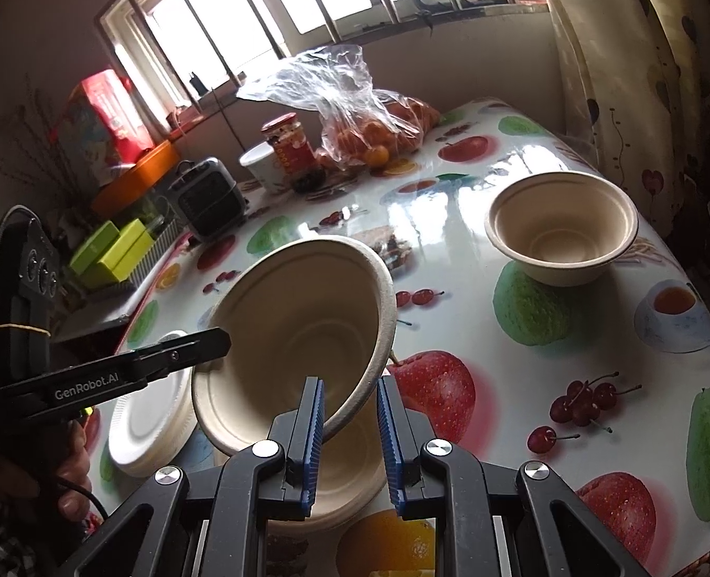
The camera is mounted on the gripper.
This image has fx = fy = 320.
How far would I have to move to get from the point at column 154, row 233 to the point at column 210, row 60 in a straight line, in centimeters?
48.2 cm

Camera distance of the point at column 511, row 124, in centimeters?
43.1 cm

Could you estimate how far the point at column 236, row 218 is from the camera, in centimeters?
56.5 cm

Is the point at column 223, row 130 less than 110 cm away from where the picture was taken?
yes

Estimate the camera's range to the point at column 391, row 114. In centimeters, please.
48.4 cm

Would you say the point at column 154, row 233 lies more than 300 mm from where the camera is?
yes

